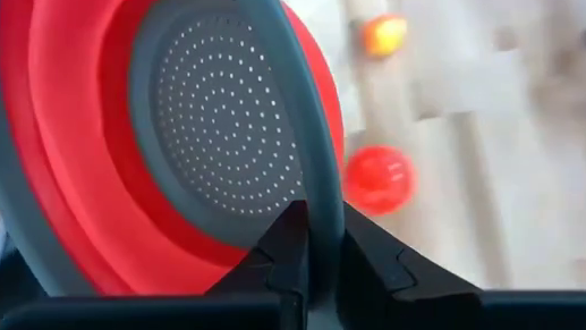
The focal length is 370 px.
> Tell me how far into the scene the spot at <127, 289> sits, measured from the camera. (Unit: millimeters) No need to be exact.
about 157 mm
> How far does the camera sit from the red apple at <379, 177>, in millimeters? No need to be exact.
about 278 mm
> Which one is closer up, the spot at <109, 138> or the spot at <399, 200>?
the spot at <109, 138>
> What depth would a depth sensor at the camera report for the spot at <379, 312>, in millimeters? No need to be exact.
about 65 mm
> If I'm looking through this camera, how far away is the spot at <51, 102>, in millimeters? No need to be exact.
about 168 mm
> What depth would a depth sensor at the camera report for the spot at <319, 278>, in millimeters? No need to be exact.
about 85 mm
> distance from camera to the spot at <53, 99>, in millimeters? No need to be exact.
about 167 mm
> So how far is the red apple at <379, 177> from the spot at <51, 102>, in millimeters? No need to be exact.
about 211 mm
